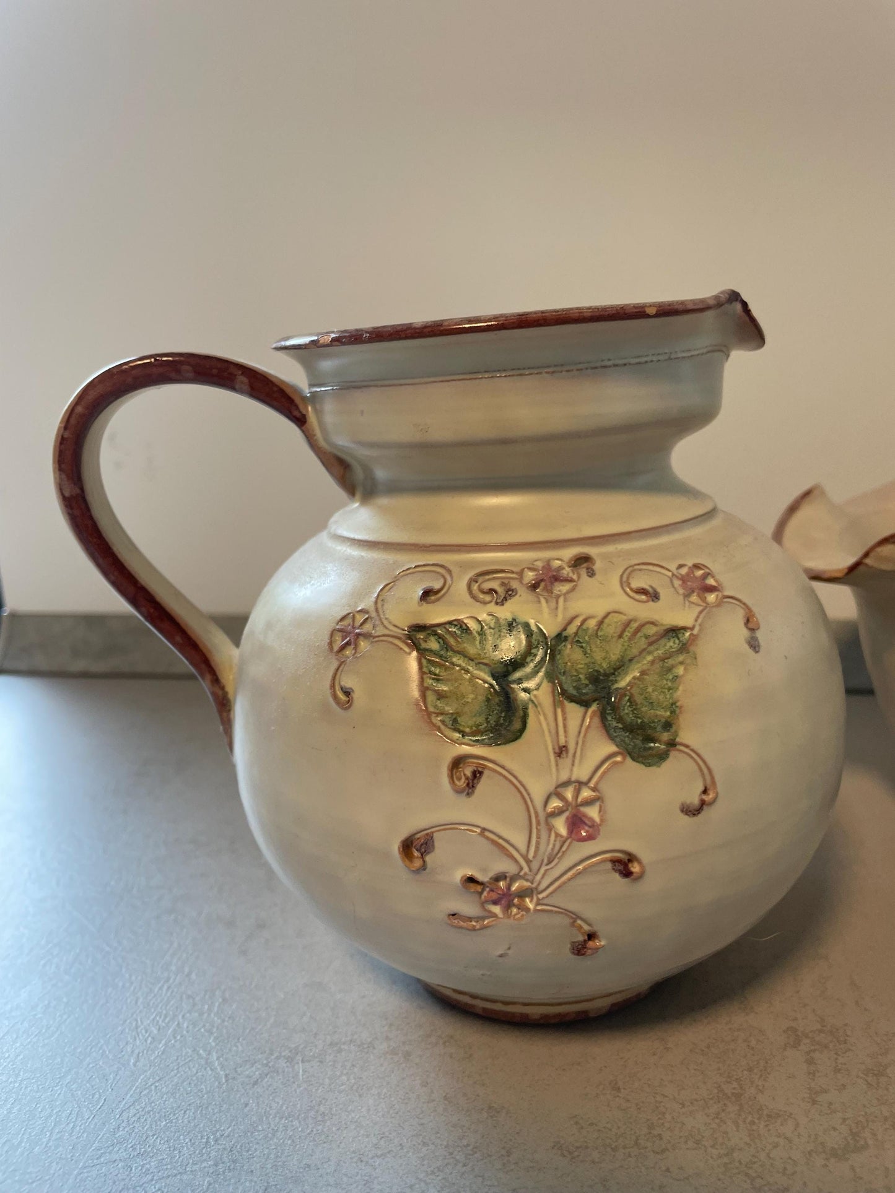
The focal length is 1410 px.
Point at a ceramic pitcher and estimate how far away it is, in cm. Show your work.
Pixel: (508, 654)
Edges: (324, 338), (694, 958)
Size in pixels = sqrt((694 - 324)^2 + (958 - 338)^2) = 722 px
True size: about 19.4 cm
Distance from the camera = focal length * true size / size in pixels = 1410 * 19.4 / 722 = 37.9 cm
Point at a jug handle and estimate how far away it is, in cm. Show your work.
Pixel: (113, 535)
Edges: (157, 356), (231, 746)
Size in pixels = sqrt((231 - 157)^2 + (746 - 356)^2) = 397 px
True size: about 12.2 cm
Distance from the camera = focal length * true size / size in pixels = 1410 * 12.2 / 397 = 43.3 cm
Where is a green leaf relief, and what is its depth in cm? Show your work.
Pixel: (625, 678)
Edges: (581, 618), (673, 745)
Size in pixels = sqrt((673 - 581)^2 + (745 - 618)^2) = 157 px
True size: about 4.0 cm
Distance from the camera = focal length * true size / size in pixels = 1410 * 4.0 / 157 = 35.9 cm
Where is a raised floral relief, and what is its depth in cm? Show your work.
Pixel: (562, 705)
Edges: (516, 920), (573, 558)
Size in pixels = sqrt((573 - 516)^2 + (920 - 558)^2) = 366 px
True size: about 9.5 cm
Distance from the camera = focal length * true size / size in pixels = 1410 * 9.5 / 366 = 36.6 cm
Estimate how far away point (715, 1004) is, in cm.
44.1
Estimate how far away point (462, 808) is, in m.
0.366
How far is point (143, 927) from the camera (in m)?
0.514
